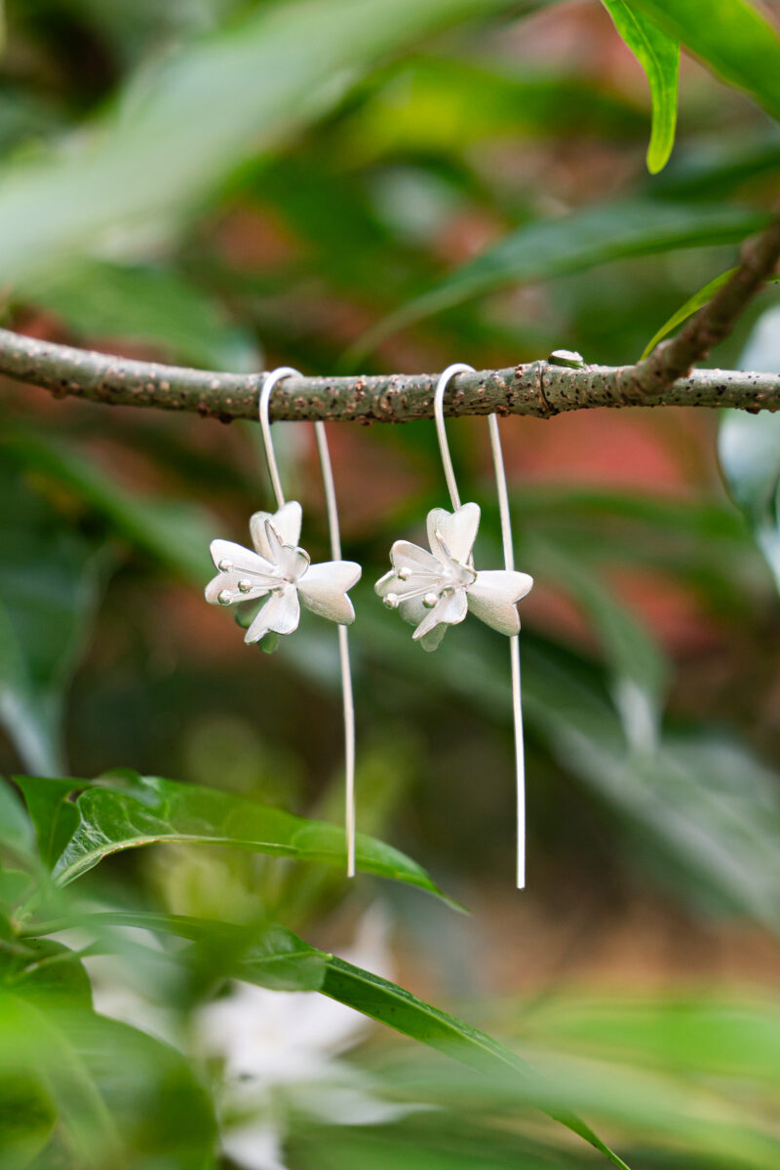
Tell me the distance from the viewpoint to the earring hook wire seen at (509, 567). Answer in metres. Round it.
0.14 m

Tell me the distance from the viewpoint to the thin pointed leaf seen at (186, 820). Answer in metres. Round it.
0.14 m

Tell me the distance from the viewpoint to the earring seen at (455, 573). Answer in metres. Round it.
0.14 m

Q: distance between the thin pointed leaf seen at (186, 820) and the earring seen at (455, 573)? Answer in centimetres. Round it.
4 cm

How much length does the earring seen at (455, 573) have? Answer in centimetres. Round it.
5 cm

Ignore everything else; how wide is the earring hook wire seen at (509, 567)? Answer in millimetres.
1 mm

